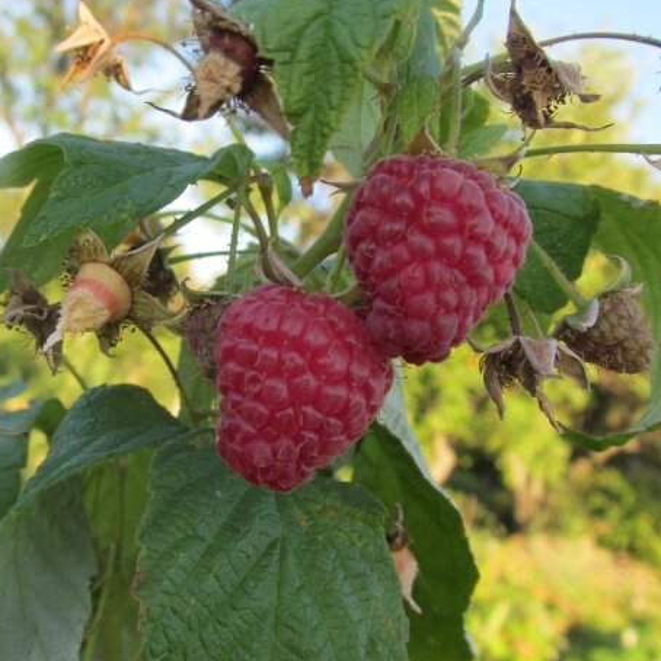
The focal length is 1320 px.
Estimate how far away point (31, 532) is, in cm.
16.2
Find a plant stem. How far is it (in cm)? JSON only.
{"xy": [86, 658], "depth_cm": 18.1}
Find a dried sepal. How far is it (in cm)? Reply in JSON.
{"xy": [229, 69], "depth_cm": 13.4}
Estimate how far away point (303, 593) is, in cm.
14.1
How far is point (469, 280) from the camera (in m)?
0.139
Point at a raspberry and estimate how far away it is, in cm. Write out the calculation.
Location: (431, 251)
Endpoints: (409, 361), (450, 157)
Size in pixels = √((450 - 409)² + (361 - 157)²) = 208 px
True size ≈ 2.2 cm
Distance from the camera = focal length · true size / size in pixels = 1320 · 2.2 / 208 = 14.0 cm
